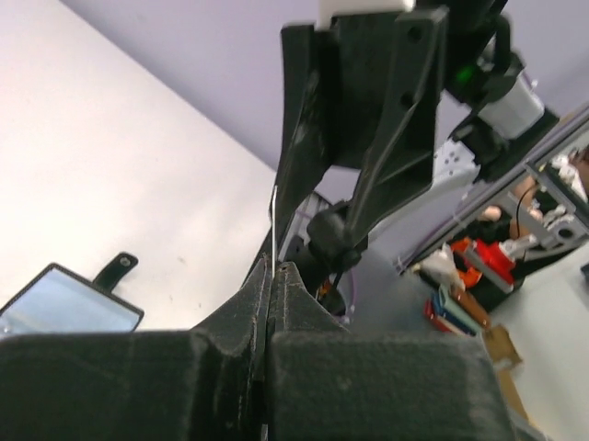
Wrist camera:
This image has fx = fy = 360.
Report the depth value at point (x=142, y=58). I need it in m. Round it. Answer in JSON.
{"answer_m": 0.76}

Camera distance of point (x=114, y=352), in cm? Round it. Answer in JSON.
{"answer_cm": 3}

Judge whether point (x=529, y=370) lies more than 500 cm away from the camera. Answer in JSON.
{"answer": false}

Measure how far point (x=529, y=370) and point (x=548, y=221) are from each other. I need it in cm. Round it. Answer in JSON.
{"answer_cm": 200}

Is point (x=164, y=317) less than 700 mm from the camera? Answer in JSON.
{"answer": true}

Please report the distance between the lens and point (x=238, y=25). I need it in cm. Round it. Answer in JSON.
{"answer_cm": 70}

